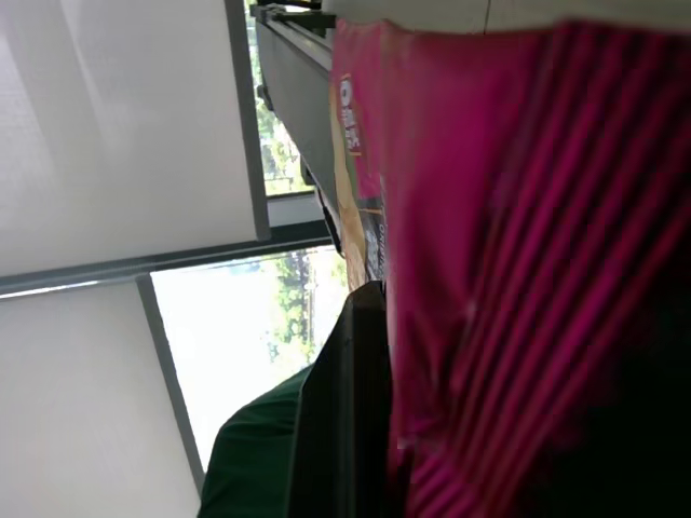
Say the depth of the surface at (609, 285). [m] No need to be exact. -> About 0.06 m.
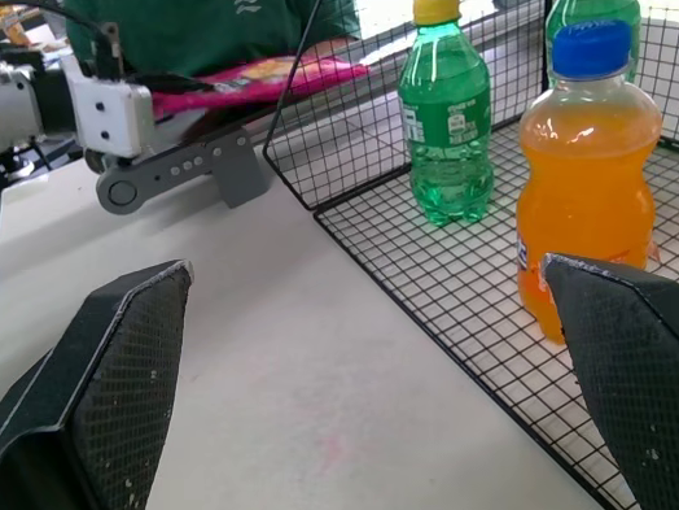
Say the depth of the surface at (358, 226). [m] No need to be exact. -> About 0.41 m.
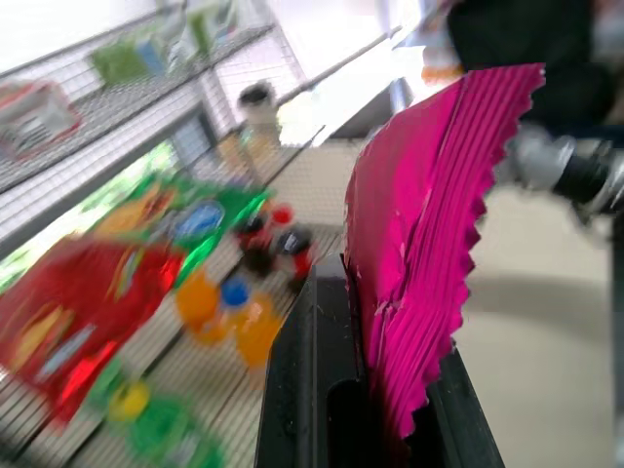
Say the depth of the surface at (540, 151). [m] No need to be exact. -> About 0.40 m.
